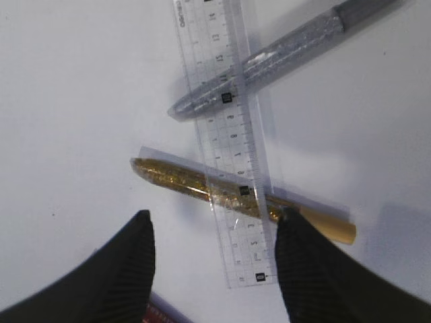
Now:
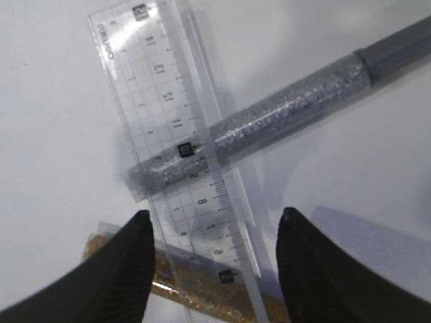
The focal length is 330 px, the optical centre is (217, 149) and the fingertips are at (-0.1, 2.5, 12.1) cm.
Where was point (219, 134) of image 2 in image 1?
[247, 66]
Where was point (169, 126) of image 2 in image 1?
[214, 59]
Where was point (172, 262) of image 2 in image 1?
[207, 178]
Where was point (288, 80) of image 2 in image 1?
[293, 26]
